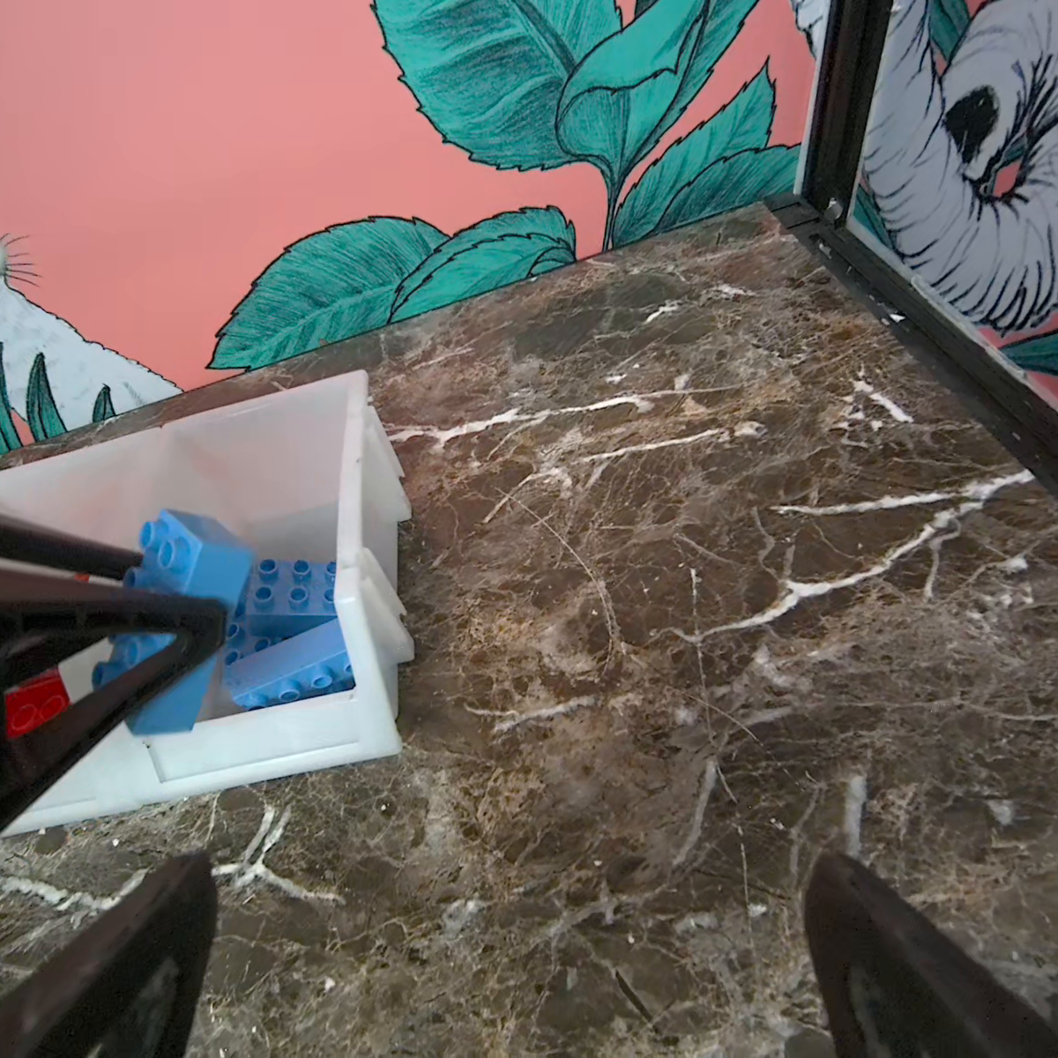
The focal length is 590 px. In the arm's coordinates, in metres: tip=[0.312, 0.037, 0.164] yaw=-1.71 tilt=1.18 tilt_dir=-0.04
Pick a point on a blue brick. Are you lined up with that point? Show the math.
Blue brick: at (303, 666)
Going straight down, the gripper lands at: (603, 992)
Offset right in the picture: about -0.121 m
Offset up in the picture: about 0.114 m
Picture right, in the arm's axes = (cos(yaw), sin(yaw)) = (cos(-1.71), sin(-1.71)) = (-0.139, -0.990)
Picture up, in the arm's axes = (-sin(yaw), cos(yaw)) = (0.990, -0.139)
Move = offset right * picture right + offset up * picture up = -0.121 * (-0.139, -0.990) + 0.114 * (0.990, -0.139) = (0.130, 0.104) m
Target = tip + move = (0.312, 0.037) + (0.130, 0.104) = (0.442, 0.141) m
Length of the move = sqrt(0.130^2 + 0.104^2) = 0.166 m
Lined up (within 0.02 m)? 0.166 >= 0.02, so no
